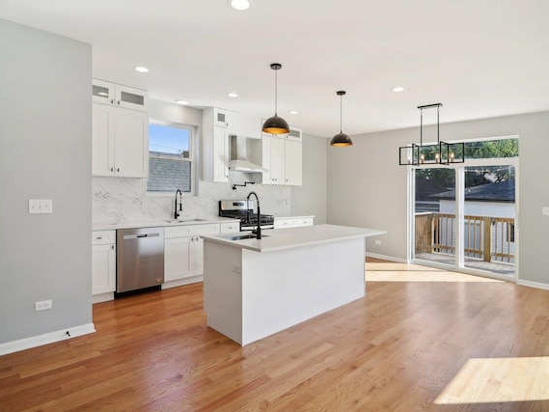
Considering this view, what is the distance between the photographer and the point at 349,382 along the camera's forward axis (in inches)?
95.2

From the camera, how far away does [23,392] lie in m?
2.17

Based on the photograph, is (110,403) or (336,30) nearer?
(110,403)

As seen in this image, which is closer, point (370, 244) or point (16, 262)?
point (16, 262)

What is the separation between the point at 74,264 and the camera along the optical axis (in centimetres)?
299

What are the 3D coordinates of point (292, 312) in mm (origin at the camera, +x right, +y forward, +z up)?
(185, 3403, -1083)

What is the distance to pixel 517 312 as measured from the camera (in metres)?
3.95

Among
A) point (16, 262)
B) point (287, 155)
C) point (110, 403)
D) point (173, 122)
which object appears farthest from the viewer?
point (287, 155)

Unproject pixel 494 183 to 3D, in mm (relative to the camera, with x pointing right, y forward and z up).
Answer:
(3637, 5634, 367)

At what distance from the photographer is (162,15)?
251cm

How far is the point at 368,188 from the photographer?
23.4ft

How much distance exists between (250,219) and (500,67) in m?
3.73

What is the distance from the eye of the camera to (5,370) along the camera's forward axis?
2.40 metres

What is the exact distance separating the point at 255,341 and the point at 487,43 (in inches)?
130

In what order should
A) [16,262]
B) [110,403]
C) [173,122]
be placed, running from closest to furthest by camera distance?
[110,403]
[16,262]
[173,122]

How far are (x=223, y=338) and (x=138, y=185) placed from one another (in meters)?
2.67

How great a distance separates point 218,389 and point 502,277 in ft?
16.8

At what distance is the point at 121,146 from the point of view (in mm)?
4190

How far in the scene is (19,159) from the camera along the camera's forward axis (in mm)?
2688

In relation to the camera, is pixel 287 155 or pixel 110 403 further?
pixel 287 155

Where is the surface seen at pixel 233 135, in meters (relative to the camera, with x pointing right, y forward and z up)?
(-0.68, 5.53, 1.18)

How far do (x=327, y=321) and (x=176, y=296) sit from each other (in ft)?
6.44

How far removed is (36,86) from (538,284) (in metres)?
6.77
